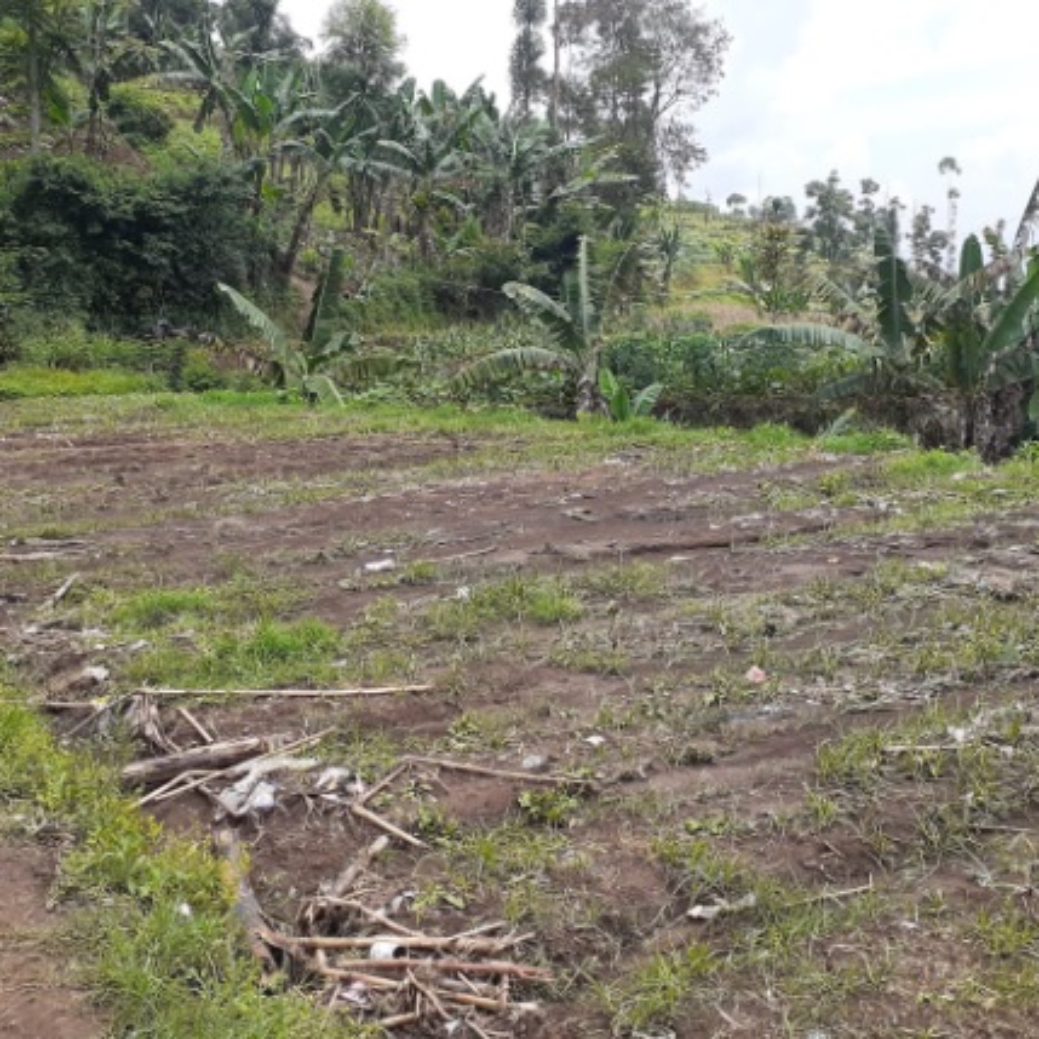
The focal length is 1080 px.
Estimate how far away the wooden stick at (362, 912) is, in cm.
348.2
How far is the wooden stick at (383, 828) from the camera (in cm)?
398.4
